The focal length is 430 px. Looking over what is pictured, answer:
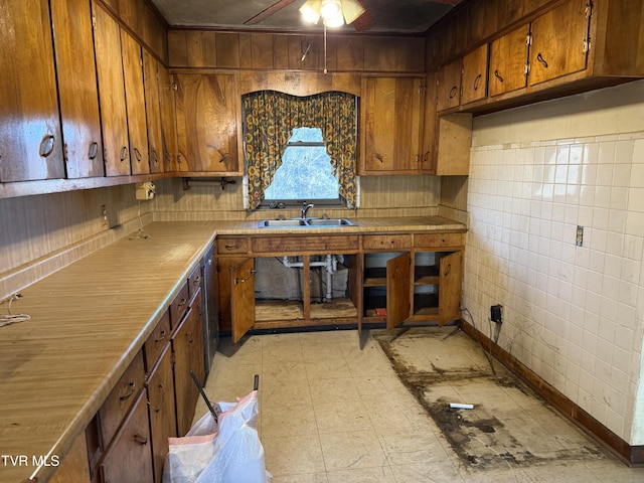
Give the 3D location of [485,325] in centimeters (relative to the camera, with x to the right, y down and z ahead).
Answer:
(126, 65, 333)

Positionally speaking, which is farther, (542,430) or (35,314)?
(542,430)

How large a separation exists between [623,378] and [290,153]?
2.92m

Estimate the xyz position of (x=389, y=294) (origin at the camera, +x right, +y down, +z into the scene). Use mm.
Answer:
(520, 405, 3311)

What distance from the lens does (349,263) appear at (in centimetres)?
392

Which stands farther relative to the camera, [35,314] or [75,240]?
[75,240]

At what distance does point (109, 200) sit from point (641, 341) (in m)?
2.98

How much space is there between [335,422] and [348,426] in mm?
80

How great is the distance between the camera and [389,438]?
226 centimetres

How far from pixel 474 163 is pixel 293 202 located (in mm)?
1609

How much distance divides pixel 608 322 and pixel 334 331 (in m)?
2.06

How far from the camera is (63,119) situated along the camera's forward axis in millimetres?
1559

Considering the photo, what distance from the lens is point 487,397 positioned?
2.62 m

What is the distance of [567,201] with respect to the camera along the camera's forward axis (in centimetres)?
241

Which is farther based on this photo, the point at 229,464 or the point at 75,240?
the point at 75,240

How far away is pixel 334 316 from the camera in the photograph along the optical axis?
3.62m

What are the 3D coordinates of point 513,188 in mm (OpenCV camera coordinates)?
(1295, -357, 2920)

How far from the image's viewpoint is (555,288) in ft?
8.27

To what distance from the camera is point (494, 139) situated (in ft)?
10.5

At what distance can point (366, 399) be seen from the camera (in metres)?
2.62

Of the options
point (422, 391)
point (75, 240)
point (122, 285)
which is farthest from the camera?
point (422, 391)

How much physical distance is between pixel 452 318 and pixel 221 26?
9.87ft

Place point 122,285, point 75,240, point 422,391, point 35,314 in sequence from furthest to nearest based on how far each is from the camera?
point 422,391 → point 75,240 → point 122,285 → point 35,314
